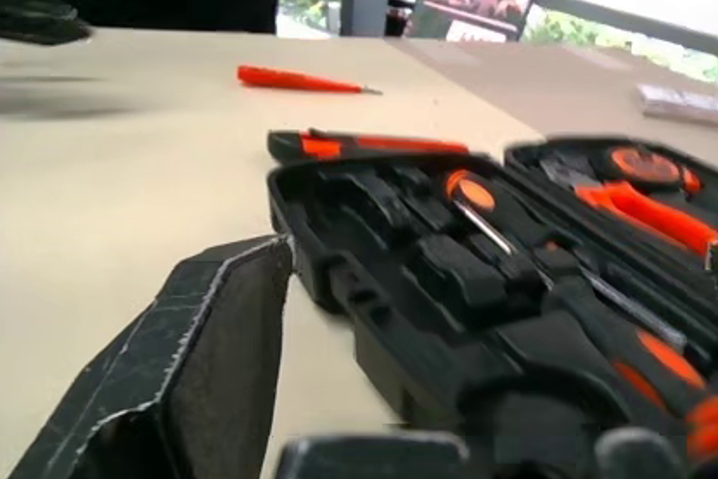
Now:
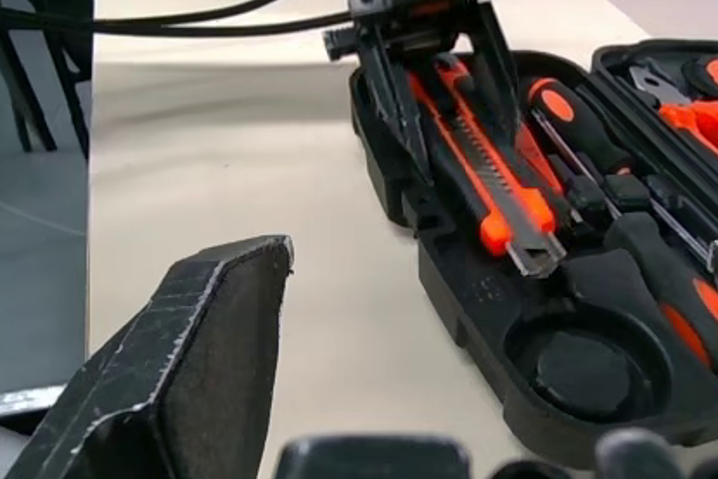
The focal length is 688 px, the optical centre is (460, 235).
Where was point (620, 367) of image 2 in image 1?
[573, 419]
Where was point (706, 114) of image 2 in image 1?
[619, 194]
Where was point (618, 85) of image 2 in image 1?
[532, 174]
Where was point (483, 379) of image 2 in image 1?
hidden
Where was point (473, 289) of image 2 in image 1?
[415, 357]
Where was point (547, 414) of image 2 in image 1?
hidden
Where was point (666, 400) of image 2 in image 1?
hidden
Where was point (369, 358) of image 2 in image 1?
hidden
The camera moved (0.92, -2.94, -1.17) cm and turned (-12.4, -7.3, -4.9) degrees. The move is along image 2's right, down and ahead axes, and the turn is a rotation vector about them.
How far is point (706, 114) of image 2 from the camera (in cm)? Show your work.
Same point in image 1: (619, 194)
Lens distortion: small
With the camera's turn undone = (619, 194) rotated by (12.4, 7.3, 4.9) degrees = (732, 54)
Parallax in y = 54 - 114 = -60 px
Pixels from centre = 54 - 235 = -181 px
Depth = (focal length * move down - pixels from centre * move ahead) / parallax = (688 * (-2.94) - (-181) * (-1.17)) / (-60) = (-2022.72 - 211.77) / (-60) = -2234.49 / (-60) = 37.2 cm
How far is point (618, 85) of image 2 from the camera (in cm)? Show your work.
Same point in image 1: (532, 174)
Lens distortion: small
With the camera's turn undone = (532, 174) rotated by (12.4, 7.3, 4.9) degrees = (640, 26)
Parallax in y = 26 - 85 = -59 px
Pixels from centre = 26 - 235 = -209 px
Depth = (focal length * move down - pixels from centre * move ahead) / parallax = (688 * (-2.94) - (-209) * (-1.17)) / (-59) = (-2022.72 - 244.53) / (-59) = -2267.25 / (-59) = 38.4 cm
